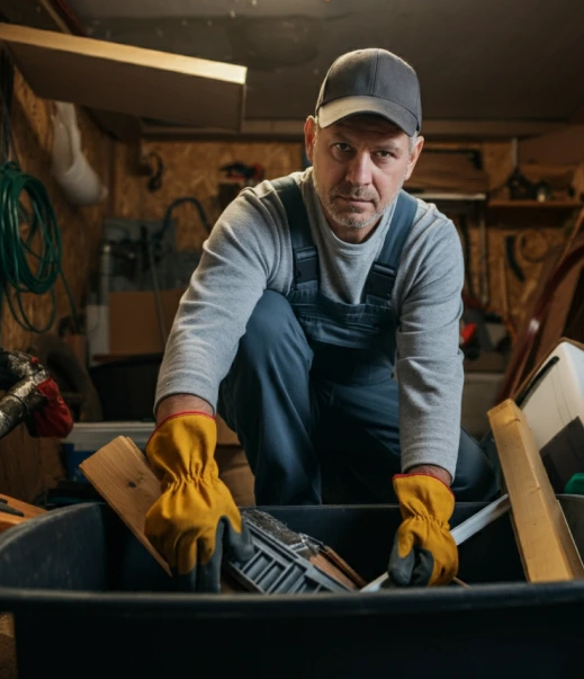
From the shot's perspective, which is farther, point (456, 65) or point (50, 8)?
point (456, 65)

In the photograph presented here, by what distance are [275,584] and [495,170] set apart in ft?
11.6

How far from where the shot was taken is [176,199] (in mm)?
3669

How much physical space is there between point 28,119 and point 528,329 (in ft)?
7.17

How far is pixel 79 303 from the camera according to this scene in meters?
3.17

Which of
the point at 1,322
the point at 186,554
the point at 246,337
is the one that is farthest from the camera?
the point at 1,322

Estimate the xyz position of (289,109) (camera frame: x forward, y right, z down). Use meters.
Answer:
(3.48, -0.01, -1.26)

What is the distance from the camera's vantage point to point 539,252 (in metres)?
3.76

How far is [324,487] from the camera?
1335 millimetres

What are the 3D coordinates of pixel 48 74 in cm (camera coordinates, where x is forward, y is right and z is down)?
(230, -87, -95)

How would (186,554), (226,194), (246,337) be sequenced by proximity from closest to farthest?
1. (186,554)
2. (246,337)
3. (226,194)

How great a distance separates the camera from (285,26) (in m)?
2.55

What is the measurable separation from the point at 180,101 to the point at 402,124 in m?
1.71

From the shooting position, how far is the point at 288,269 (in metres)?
1.15

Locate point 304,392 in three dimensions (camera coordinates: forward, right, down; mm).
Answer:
(1160, 23, 99)

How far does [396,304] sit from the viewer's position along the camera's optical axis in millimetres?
1158

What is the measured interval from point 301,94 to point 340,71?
7.70ft

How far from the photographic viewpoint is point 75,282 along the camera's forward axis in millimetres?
3128

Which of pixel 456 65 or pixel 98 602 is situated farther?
pixel 456 65

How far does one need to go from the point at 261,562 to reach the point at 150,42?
2.54 m

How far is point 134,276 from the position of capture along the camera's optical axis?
10.8 feet

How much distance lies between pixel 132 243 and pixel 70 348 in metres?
0.90

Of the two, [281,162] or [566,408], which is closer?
[566,408]
